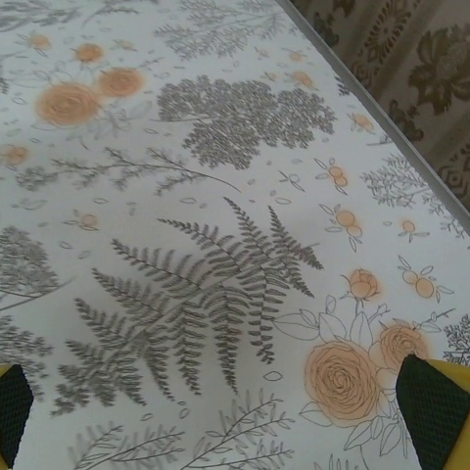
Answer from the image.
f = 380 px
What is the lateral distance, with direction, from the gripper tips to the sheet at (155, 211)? 0.033 metres to the left
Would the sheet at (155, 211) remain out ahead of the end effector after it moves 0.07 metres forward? yes
